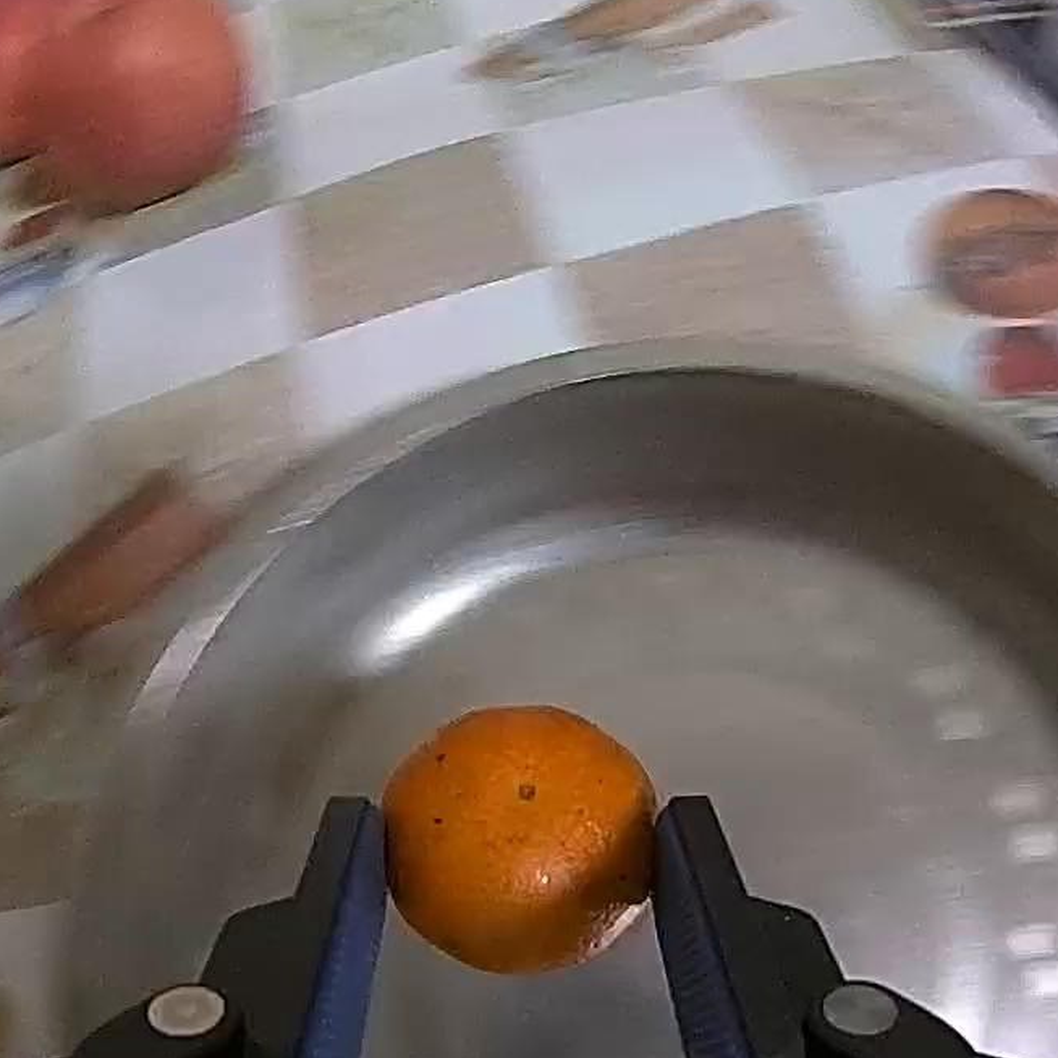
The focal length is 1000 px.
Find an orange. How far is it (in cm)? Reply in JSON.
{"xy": [516, 814], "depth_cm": 11.6}
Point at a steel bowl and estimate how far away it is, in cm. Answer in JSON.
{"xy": [958, 727], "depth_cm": 18.6}
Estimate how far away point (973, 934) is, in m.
0.171
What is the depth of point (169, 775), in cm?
18.7
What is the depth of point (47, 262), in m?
0.288
